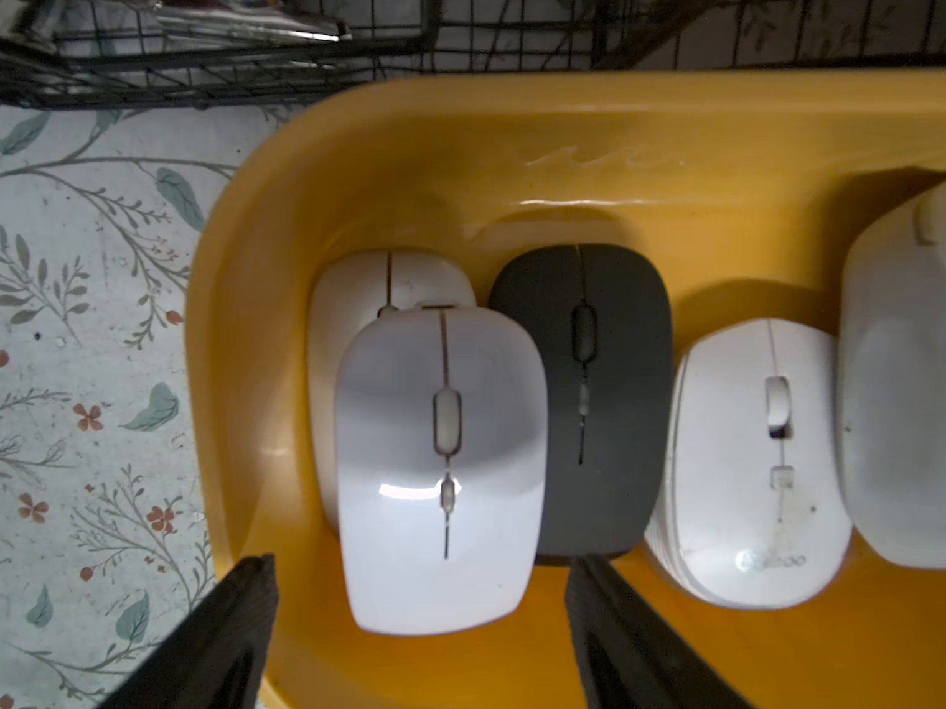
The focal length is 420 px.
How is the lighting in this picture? It is rather dim, with darker corners and a few shiny reflections.
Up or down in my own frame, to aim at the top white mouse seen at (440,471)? In image space, the end effector points at the top white mouse seen at (440,471) after moving up.
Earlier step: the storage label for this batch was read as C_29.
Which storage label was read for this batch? C_29
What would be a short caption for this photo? Computer mice in a plastic tub
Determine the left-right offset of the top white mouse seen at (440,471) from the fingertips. To line the gripper up with the top white mouse seen at (440,471), it needs to move 0.6 cm right.
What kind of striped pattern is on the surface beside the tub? It isn't striped; it has a floral and leaf pattern.
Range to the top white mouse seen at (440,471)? The camera depth at the top white mouse seen at (440,471) is 10.3 cm.
